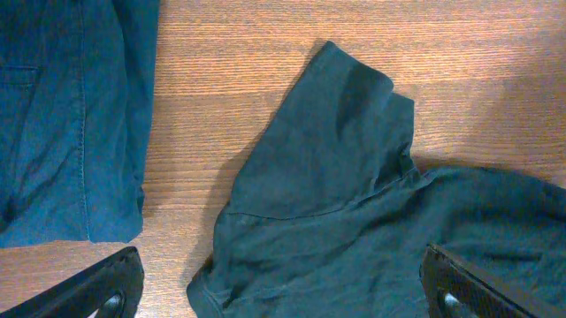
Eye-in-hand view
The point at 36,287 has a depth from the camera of 0.249 metres.
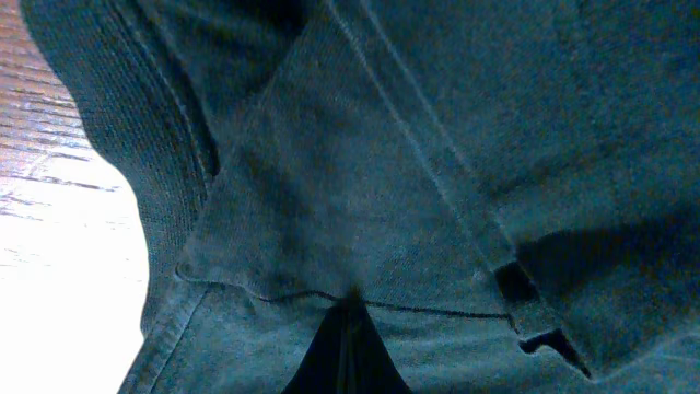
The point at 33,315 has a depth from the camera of 0.113 metres.
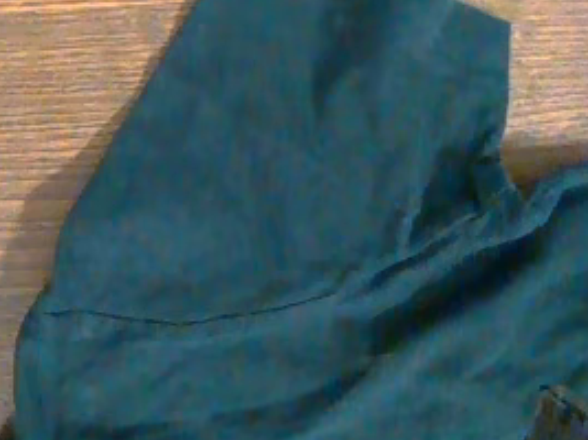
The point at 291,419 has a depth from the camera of 0.277 metres.
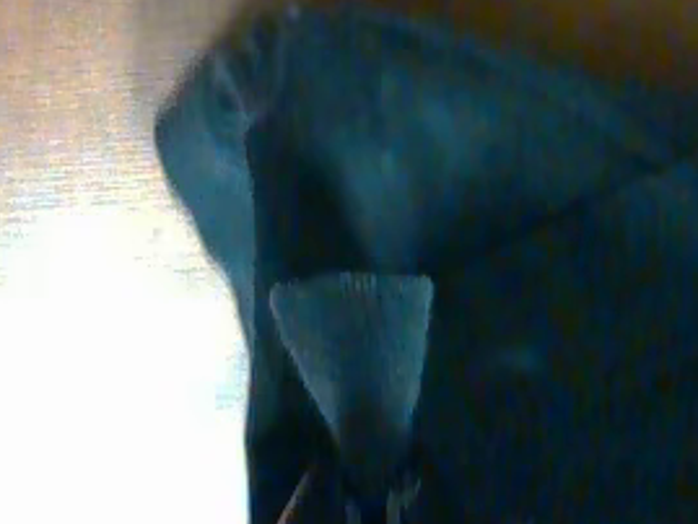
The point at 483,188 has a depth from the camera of 0.189 metres.
